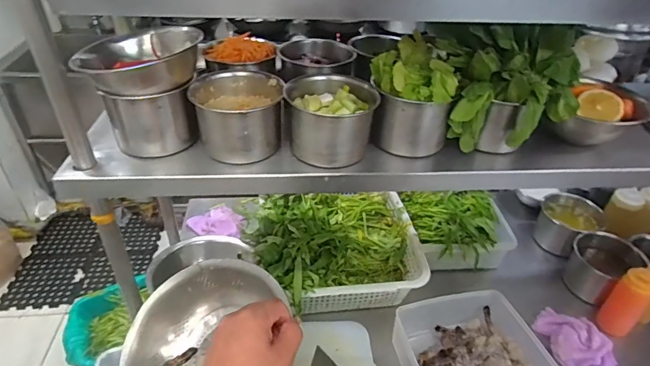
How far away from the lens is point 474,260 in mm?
949

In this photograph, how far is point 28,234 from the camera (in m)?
2.011

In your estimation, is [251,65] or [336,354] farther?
[336,354]

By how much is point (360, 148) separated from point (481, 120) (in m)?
0.165

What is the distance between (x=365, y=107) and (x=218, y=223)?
0.641 metres

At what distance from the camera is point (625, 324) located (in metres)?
0.915

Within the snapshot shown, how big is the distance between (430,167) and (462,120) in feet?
0.273

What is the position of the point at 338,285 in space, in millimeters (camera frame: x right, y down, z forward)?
(28, 208, 844)

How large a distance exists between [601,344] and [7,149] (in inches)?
88.90

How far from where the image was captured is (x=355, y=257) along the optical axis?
0.907m

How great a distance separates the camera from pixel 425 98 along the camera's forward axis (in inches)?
20.42

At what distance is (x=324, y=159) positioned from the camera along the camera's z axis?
1.822ft

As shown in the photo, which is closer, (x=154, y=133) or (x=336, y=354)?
(x=154, y=133)

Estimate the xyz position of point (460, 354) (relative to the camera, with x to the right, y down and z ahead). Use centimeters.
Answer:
(25.8, 32.5, 79.1)

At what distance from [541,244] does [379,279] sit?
52.1 cm

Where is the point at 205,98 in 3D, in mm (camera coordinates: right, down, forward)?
(-163, -116, 567)

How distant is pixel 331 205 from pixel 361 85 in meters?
0.465

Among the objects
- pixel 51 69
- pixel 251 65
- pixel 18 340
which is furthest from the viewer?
pixel 18 340

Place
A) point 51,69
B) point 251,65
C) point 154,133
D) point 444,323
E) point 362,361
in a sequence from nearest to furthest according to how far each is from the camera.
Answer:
1. point 51,69
2. point 154,133
3. point 251,65
4. point 362,361
5. point 444,323

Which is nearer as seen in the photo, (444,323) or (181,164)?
(181,164)

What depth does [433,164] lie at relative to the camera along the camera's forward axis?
0.595m

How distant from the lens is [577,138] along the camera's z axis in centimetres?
59.3

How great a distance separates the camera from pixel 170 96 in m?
0.532
